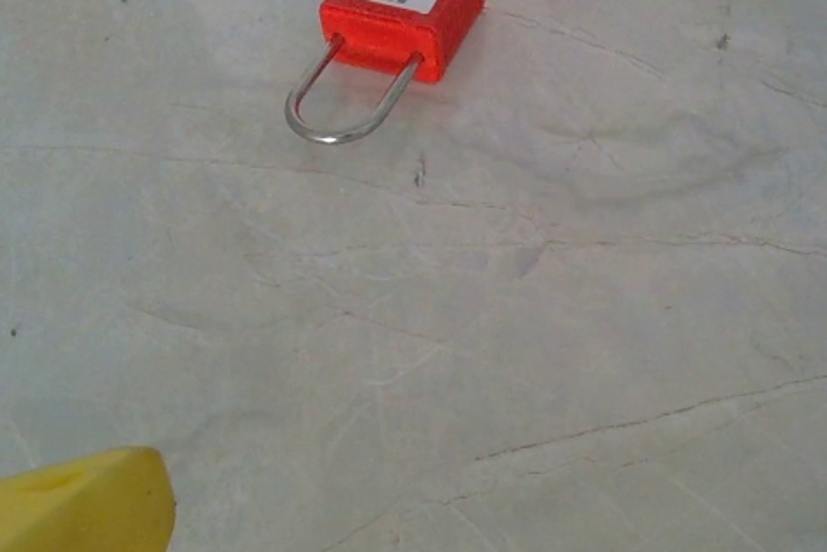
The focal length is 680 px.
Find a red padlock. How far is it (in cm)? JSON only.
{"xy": [402, 12], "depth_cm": 20.5}
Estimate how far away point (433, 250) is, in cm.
17.8
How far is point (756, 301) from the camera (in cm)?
17.0
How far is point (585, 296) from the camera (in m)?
0.170
